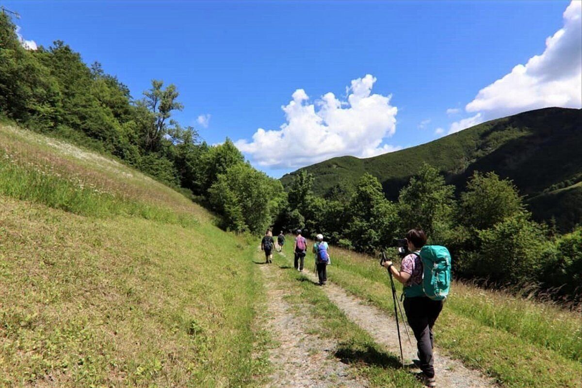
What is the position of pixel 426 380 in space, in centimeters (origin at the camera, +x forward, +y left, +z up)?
(423, -219, -302)

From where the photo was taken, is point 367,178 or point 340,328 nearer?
point 340,328

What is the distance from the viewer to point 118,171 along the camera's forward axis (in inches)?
1102

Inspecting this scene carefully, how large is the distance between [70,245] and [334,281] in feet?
30.4

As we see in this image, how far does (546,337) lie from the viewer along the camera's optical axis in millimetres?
6152

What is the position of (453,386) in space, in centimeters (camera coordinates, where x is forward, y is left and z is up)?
(426, -265, -314)

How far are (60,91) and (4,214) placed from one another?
44.4 m

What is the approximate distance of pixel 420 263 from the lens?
4379mm

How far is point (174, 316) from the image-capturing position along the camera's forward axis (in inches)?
237

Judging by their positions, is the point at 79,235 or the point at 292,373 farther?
the point at 79,235

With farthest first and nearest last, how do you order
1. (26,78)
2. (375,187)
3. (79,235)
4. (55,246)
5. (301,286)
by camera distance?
(375,187) > (26,78) > (301,286) > (79,235) > (55,246)

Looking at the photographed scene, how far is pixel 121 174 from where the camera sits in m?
27.8

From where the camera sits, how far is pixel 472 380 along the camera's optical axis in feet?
14.5

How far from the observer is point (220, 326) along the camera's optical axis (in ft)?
21.9

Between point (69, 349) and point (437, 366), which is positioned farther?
point (437, 366)

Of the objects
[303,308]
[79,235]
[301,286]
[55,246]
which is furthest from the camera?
[301,286]

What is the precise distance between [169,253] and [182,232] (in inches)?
189

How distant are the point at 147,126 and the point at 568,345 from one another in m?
58.9

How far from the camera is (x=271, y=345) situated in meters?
6.15

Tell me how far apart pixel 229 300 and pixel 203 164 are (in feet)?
149

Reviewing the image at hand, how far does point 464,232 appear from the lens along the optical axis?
32875mm

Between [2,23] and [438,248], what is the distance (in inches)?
1951

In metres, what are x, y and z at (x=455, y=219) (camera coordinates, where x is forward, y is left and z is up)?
(36.56, -22.94, -3.59)
